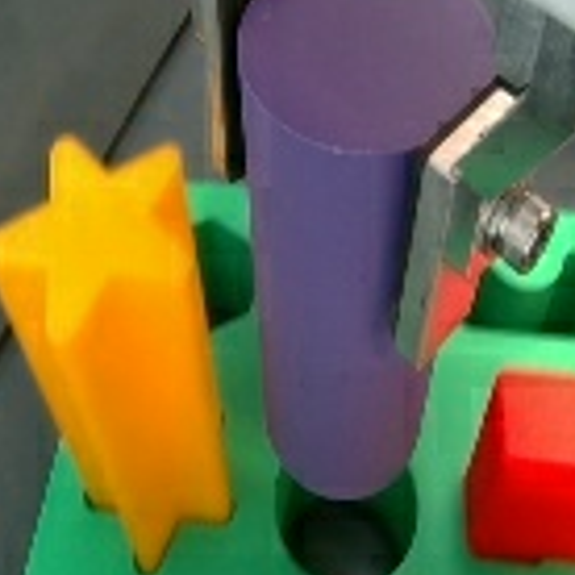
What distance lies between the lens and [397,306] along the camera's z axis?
0.144 metres

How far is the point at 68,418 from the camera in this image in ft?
0.652

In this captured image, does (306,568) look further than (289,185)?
Yes

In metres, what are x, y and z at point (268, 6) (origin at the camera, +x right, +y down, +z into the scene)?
(-0.004, -0.044, 0.141)

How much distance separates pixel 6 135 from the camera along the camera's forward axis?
0.356 meters

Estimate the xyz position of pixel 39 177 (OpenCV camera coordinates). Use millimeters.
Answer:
(-137, -45, 366)

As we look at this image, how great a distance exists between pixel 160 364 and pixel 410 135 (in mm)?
90

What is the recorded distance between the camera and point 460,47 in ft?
0.431

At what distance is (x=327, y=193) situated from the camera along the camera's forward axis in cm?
12.4

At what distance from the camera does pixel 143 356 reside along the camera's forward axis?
17.7 centimetres

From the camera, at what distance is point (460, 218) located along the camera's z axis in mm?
111

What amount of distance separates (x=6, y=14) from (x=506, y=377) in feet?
1.015

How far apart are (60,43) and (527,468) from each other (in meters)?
0.321

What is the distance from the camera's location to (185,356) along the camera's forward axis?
17.5 centimetres

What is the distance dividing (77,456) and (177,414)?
45 mm

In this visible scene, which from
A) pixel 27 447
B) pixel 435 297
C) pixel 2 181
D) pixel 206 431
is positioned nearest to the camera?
pixel 435 297

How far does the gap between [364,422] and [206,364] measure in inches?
1.86

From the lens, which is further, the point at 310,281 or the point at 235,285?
the point at 235,285

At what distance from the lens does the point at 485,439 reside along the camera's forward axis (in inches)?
8.23

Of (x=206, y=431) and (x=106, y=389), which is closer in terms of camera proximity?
(x=106, y=389)

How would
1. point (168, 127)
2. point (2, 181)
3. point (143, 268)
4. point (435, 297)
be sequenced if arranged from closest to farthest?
point (435, 297) → point (143, 268) → point (2, 181) → point (168, 127)

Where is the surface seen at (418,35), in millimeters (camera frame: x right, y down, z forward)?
(26, -38, 134)

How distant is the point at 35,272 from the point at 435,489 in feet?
0.490
